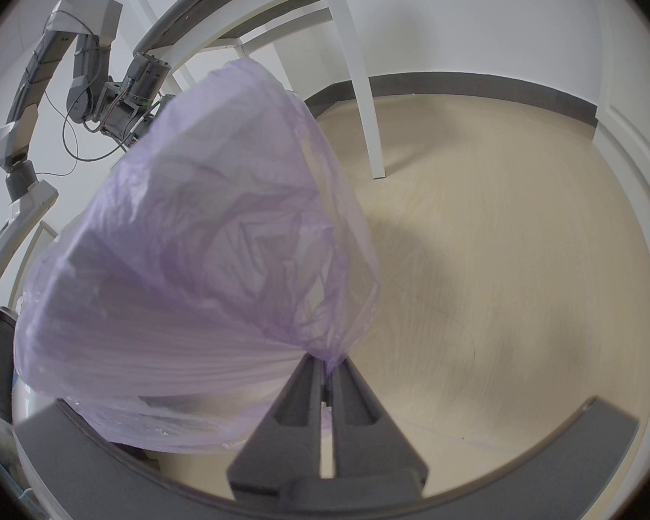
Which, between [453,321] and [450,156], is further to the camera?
[450,156]

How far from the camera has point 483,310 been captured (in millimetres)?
188

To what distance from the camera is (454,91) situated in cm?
51.2

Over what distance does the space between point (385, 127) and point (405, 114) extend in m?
0.12

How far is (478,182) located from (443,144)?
15.9cm

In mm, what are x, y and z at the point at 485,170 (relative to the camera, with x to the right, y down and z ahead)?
(316, -173, 293)

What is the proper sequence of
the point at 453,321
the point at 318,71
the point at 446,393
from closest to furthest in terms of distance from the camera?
the point at 446,393 < the point at 453,321 < the point at 318,71

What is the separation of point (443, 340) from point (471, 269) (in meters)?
0.10

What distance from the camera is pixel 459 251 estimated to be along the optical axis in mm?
237

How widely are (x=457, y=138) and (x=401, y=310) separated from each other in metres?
0.45

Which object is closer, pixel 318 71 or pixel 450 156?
pixel 450 156

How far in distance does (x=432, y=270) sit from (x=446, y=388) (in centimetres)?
14.2

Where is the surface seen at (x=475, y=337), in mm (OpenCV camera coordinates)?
(168, 88, 178)

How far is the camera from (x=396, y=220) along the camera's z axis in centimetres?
30.0

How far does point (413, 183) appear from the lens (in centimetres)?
33.2

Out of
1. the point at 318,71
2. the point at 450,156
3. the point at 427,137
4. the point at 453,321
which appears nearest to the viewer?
the point at 453,321

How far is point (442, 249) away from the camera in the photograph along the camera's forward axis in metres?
0.25

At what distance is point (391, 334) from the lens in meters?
0.21

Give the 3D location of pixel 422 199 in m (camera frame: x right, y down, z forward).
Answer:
(0.168, -0.103, 0.305)

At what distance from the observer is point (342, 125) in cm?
57.9

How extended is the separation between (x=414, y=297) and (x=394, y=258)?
2.47 inches

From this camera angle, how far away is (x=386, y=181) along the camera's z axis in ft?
1.17

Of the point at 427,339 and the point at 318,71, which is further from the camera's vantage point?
the point at 318,71
